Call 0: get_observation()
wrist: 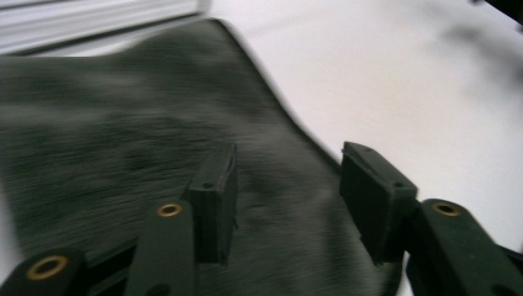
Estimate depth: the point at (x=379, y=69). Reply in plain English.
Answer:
About 0.269 meters from the camera.
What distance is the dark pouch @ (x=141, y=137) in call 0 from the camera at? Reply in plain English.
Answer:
I'd estimate 0.167 meters.
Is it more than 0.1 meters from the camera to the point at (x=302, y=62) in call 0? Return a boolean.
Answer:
True
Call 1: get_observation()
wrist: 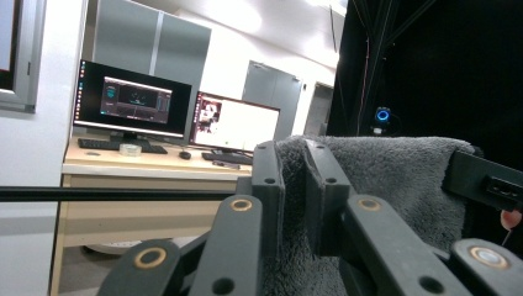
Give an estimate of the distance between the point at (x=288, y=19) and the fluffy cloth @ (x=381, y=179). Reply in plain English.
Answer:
The distance is about 4.486 meters.
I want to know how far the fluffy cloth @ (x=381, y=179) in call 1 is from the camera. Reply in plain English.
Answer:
The fluffy cloth @ (x=381, y=179) in call 1 sits about 0.155 meters away.
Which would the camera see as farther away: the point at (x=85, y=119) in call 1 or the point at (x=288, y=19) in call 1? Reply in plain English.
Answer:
It would be the point at (x=288, y=19) in call 1.
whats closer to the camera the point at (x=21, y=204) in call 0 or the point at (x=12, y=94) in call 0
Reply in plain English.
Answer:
The point at (x=21, y=204) in call 0 is in front.
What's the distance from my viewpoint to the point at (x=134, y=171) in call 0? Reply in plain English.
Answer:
0.155 meters.
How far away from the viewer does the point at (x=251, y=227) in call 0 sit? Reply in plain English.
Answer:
Somewhere near 0.155 meters.
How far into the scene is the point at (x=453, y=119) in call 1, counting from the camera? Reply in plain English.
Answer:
Roughly 1.260 meters from the viewpoint.
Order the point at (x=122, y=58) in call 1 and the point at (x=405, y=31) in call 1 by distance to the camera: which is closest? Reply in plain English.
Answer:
The nearer one is the point at (x=405, y=31) in call 1.
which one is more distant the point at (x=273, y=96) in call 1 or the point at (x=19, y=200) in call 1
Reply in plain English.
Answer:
The point at (x=273, y=96) in call 1 is further away.
